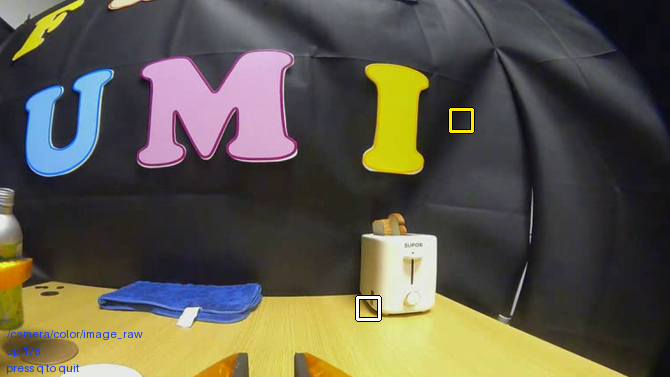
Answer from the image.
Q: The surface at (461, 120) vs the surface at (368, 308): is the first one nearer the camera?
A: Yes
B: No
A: B
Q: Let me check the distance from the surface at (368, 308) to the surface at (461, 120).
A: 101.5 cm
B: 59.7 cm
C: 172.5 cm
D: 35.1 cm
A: B
